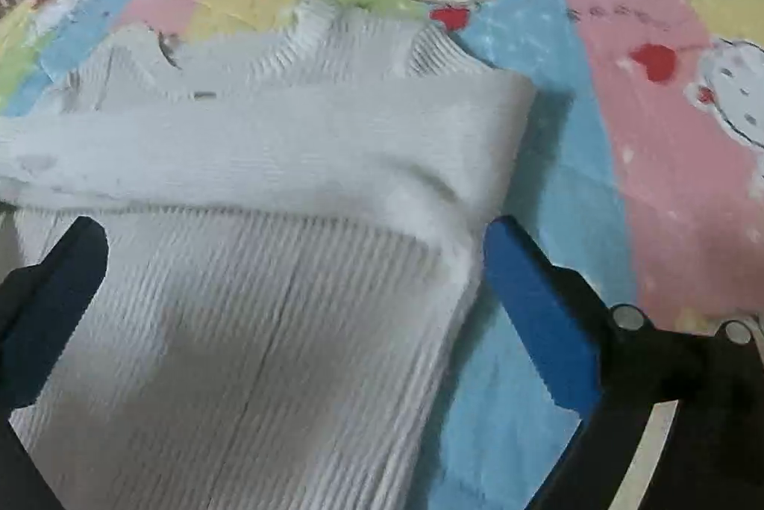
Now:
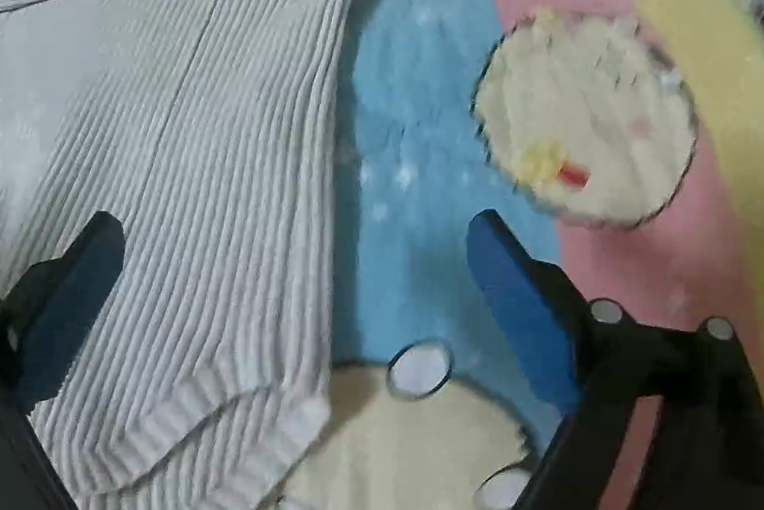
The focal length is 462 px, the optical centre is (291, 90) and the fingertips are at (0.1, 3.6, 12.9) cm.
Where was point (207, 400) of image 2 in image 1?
out of view
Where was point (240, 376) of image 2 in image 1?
out of view
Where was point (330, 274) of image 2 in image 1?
out of view
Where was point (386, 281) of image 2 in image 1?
out of view
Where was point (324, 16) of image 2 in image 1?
[420, 357]
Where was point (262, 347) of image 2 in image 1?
out of view
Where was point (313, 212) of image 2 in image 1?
out of view
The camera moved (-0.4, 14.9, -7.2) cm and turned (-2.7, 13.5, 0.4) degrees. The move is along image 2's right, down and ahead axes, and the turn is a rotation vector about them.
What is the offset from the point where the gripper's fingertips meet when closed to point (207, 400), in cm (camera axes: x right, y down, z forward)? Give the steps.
Match in image 1: out of view, so can't triangulate
Depth by eye ≈ 13.9 cm
Right of the camera ≈ -3.1 cm
Down from the camera ≈ 11.3 cm
Offset = (right, down, depth) − fingertips = (-3.1, 11.3, 13.9) − (0.1, 3.6, 12.9) = (-3.2, 7.7, 1.0) cm
Would closing now pinch that exact spot? no
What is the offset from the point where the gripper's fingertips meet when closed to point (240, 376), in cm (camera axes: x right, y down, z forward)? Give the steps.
Match in image 1: out of view, so can't triangulate
Depth by eye ≈ 14.4 cm
Right of the camera ≈ -1.8 cm
Down from the camera ≈ 10.4 cm
Offset = (right, down, depth) − fingertips = (-1.8, 10.4, 14.4) − (0.1, 3.6, 12.9) = (-1.9, 6.8, 1.5) cm
Would closing now pinch that exact spot? no
